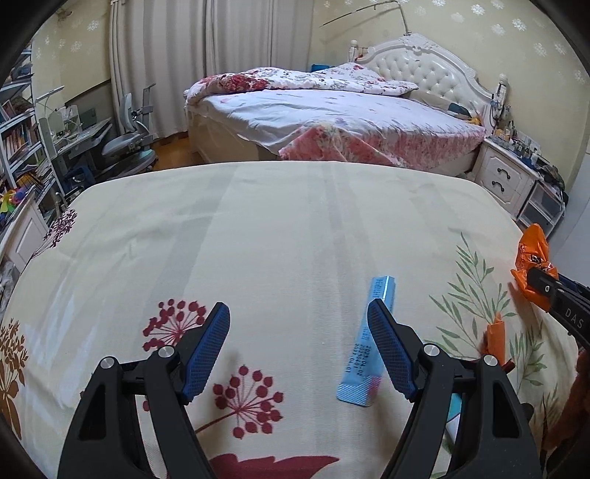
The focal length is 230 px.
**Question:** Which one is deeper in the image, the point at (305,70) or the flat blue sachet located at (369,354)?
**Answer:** point at (305,70)

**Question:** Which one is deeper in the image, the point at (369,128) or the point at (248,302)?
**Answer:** point at (369,128)

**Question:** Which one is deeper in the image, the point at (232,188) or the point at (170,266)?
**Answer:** point at (232,188)

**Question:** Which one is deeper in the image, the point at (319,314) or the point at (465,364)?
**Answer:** point at (319,314)

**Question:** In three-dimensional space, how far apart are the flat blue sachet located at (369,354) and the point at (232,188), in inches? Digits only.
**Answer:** 8.9

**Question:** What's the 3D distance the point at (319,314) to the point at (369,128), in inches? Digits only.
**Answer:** 22.6

